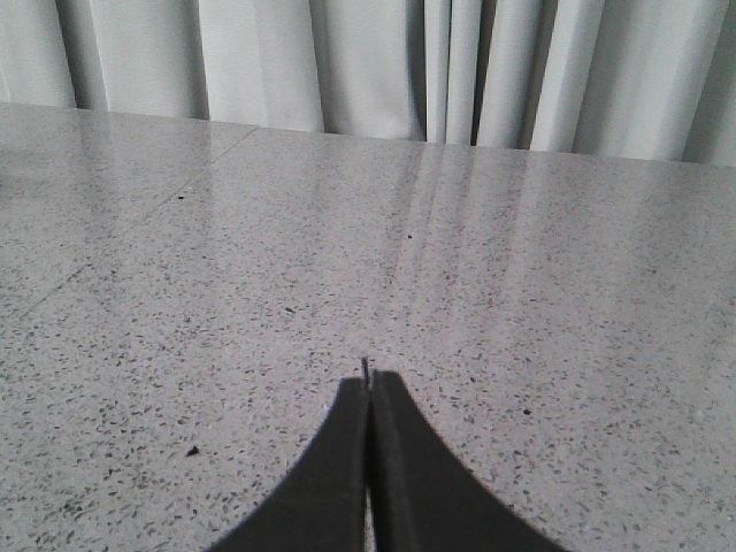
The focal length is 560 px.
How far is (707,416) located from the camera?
23.9cm

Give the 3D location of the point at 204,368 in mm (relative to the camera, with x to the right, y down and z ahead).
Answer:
(-73, 46, 247)

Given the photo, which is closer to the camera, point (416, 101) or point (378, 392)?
point (378, 392)

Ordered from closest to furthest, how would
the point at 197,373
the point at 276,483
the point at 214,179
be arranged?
the point at 276,483 < the point at 197,373 < the point at 214,179

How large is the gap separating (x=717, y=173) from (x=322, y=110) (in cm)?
41.9

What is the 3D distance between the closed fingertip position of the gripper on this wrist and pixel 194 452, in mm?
115

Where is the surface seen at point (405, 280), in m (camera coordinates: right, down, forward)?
(0.019, 0.009, 0.330)

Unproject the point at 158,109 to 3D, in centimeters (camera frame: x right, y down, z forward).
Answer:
(-24.8, -17.9, 65.6)

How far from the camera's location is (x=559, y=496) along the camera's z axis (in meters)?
0.198

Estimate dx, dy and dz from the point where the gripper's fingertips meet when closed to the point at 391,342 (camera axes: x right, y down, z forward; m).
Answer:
(0.009, 0.006, 0.156)

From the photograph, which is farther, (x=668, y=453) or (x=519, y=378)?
(x=519, y=378)

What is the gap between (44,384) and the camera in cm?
23.3

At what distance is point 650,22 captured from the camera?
56.8 centimetres

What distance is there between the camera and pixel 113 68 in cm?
63.5

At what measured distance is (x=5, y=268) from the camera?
31.4cm

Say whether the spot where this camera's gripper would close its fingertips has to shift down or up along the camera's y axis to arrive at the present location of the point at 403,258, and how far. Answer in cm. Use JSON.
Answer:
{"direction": "up", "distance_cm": 3.6}

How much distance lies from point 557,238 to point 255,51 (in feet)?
1.274

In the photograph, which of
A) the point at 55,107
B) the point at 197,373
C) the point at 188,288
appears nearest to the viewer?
the point at 197,373

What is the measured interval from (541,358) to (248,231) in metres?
0.207

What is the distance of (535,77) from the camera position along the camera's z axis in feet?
2.028

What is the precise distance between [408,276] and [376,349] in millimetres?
77

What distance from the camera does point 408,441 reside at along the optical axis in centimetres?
8.6

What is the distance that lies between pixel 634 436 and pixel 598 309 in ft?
0.326

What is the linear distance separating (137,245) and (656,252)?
340 mm

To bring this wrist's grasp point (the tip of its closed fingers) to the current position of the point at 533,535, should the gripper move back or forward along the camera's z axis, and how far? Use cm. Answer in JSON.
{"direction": "back", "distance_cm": 5.5}

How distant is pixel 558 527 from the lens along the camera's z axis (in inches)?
7.34

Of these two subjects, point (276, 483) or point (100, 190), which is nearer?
point (276, 483)
